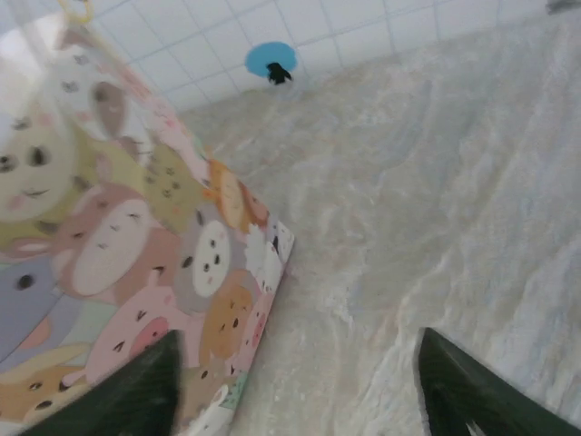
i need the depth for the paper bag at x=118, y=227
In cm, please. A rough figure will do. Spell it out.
sixteen centimetres

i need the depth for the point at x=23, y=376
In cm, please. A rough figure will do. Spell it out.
fourteen centimetres

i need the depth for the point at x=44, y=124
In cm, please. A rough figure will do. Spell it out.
thirteen centimetres

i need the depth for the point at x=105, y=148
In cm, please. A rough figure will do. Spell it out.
sixteen centimetres

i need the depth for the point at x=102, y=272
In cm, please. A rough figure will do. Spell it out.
sixteen centimetres

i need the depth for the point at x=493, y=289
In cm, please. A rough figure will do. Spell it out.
twenty-seven centimetres

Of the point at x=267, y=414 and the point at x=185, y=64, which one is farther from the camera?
the point at x=185, y=64

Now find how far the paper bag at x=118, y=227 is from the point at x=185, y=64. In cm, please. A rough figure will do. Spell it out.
fifty-three centimetres

